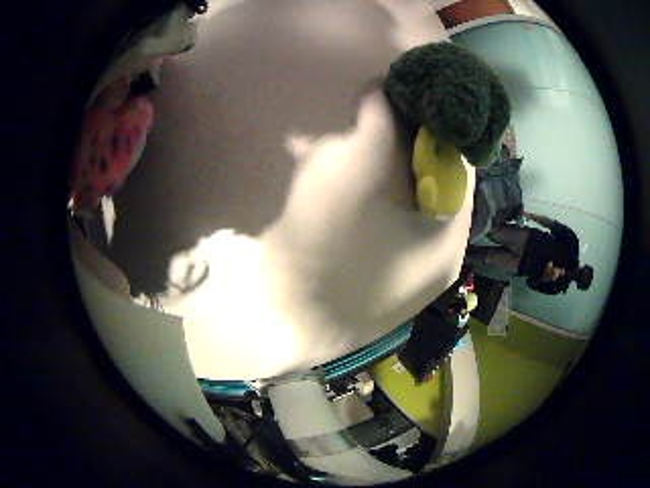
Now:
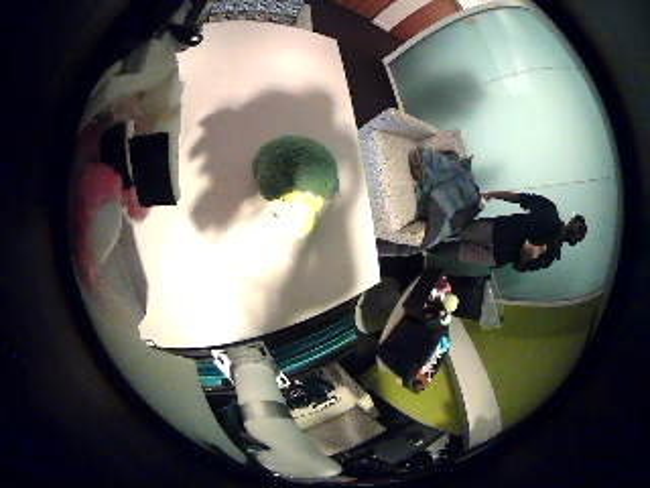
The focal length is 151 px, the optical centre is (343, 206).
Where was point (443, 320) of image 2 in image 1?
[462, 318]
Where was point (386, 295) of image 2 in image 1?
hidden
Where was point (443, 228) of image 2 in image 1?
[487, 225]
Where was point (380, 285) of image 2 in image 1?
hidden
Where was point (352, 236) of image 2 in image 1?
[460, 224]
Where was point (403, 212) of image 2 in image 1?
hidden
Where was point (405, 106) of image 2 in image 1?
hidden
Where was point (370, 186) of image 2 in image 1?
hidden
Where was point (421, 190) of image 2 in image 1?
hidden
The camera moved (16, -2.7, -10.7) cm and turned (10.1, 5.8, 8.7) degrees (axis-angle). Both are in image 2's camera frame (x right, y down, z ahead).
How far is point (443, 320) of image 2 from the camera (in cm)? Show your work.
Match in image 1: (462, 318)
Lens distortion: too large to triangulate
Depth ≈ 71.7 cm
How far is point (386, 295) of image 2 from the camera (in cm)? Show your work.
Match in image 1: hidden, so can't triangulate
Depth ≈ 137.9 cm
